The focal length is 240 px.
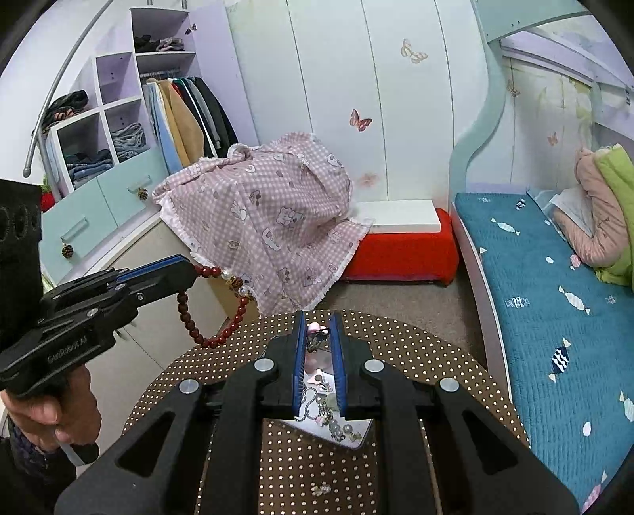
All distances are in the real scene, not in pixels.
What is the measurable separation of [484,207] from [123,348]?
1.766 metres

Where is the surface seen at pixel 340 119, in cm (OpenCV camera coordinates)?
(13.4, -76.4, 118.4)

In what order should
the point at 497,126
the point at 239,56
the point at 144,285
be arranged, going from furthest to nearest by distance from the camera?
the point at 239,56
the point at 497,126
the point at 144,285

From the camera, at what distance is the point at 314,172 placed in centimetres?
106.3

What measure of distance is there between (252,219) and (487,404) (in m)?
0.782

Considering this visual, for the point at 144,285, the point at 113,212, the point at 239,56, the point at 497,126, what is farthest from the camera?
the point at 239,56

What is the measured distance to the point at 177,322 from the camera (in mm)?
967

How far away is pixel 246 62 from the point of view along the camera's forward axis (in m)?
1.050

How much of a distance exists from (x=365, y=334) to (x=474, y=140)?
1272 mm

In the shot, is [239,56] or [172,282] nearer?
[172,282]

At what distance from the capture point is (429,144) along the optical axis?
113.1cm

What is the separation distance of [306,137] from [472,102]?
3.080 ft

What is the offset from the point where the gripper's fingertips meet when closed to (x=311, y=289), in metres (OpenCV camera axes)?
(-0.022, 0.095, 0.915)

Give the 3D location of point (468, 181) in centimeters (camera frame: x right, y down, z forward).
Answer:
(87.2, -44.0, 115.7)

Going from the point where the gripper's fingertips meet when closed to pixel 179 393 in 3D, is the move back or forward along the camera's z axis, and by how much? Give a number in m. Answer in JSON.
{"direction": "back", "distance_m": 0.069}

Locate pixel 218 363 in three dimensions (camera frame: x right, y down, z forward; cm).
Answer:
(-15.2, 16.4, 33.6)

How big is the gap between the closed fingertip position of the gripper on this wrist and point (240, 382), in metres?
0.065

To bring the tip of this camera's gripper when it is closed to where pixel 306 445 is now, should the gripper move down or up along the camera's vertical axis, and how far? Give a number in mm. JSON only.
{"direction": "down", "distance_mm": 176}

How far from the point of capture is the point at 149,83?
744 millimetres

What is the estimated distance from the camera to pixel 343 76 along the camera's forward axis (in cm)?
102.7

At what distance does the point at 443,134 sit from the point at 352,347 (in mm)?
1378

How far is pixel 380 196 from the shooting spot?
4.603 ft

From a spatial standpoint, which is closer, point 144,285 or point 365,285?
point 144,285

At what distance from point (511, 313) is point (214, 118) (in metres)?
1.587

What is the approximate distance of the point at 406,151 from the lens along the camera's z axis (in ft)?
3.930

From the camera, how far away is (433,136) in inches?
43.09
